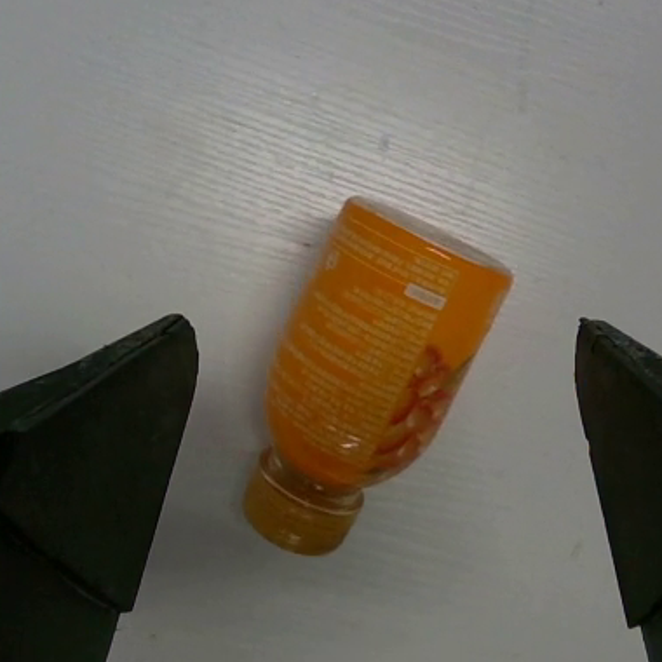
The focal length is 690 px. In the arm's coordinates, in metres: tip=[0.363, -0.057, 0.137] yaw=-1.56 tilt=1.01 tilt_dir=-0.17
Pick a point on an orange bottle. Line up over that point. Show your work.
Orange bottle: at (394, 312)
Going straight down, the gripper lands at: (334, 331)
Error right in the image ≈ 0.017 m
Error up in the image ≈ 0.006 m
Image right, in the arm's axes = (cos(yaw), sin(yaw)) = (cos(-1.56), sin(-1.56)) = (0.011, -1.000)
Image up, in the arm's axes = (-sin(yaw), cos(yaw)) = (1.000, 0.011)
Move = error right × image right + error up × image up = 0.017 × (0.011, -1.000) + 0.006 × (1.000, 0.011) = (0.006, -0.017) m
Goal = tip + move = (0.363, -0.057) + (0.006, -0.017) = (0.369, -0.074) m
Distance to move = √(0.006² + (-0.017)²) = 0.018 m
Lined up before the move (within 0.02 m)? 0.018 < 0.02, so yes
